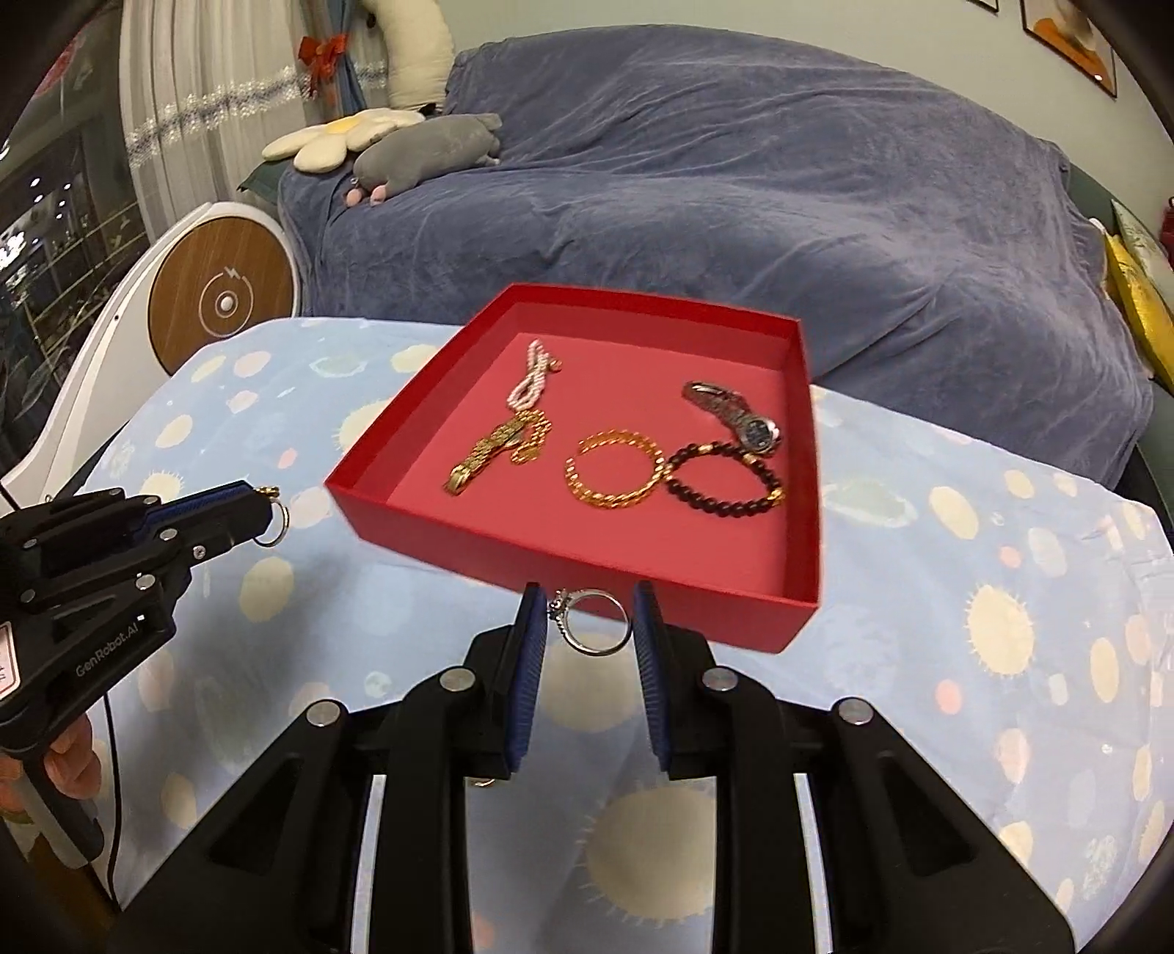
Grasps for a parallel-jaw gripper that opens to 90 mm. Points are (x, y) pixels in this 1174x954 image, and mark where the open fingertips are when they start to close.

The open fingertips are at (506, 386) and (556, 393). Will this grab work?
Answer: Yes

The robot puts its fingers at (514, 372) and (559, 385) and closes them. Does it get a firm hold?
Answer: Yes

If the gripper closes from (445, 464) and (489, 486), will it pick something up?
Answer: Yes

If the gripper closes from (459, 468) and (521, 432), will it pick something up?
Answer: No

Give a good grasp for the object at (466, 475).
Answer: [[469, 443], [508, 463]]

